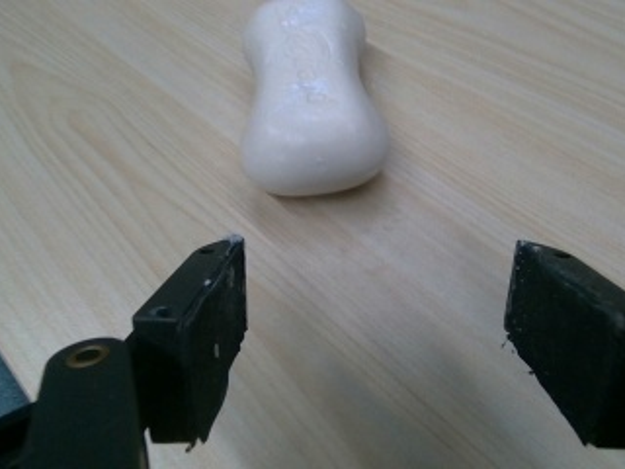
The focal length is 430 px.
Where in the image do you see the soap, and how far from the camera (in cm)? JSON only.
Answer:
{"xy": [313, 104], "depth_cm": 14.0}

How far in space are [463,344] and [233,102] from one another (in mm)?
136

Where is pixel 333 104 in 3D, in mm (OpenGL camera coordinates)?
(7, 43, -139)

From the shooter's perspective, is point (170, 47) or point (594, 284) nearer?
point (594, 284)

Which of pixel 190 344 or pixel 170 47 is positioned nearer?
pixel 190 344

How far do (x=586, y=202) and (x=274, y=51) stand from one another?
0.411ft

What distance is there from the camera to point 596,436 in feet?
0.22

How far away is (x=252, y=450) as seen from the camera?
0.12 metres

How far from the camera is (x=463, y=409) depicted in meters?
0.12

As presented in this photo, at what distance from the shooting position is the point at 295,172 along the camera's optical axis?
0.14m

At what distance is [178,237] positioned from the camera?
15.7 cm

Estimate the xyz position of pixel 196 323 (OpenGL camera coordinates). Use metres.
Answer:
(-0.018, -0.014, -0.069)

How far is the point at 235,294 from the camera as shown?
89 millimetres

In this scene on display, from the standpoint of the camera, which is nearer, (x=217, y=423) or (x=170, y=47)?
(x=217, y=423)

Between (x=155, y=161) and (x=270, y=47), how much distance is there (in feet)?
0.21

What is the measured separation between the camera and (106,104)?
0.20 m

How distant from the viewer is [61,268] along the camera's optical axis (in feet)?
0.51
